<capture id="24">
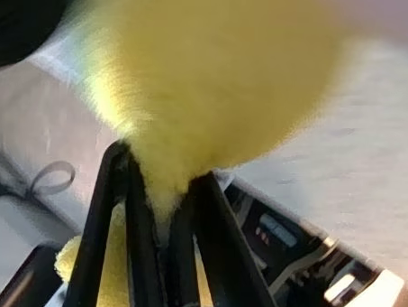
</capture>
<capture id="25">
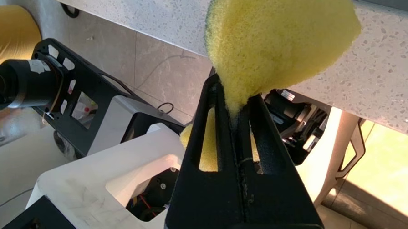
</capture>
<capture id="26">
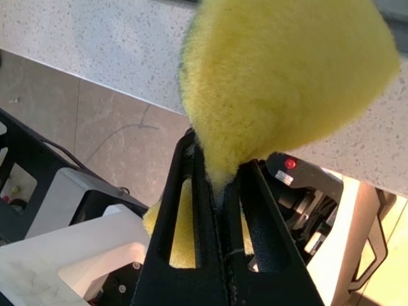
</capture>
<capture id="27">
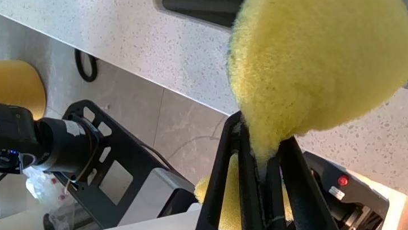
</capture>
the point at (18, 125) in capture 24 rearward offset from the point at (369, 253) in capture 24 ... 130.0 cm.
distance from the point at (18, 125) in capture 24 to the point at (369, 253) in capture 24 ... 144.1 cm.
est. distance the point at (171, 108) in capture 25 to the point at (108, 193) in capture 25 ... 137.0 cm.
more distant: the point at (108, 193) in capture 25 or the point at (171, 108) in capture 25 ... The point at (171, 108) in capture 25.
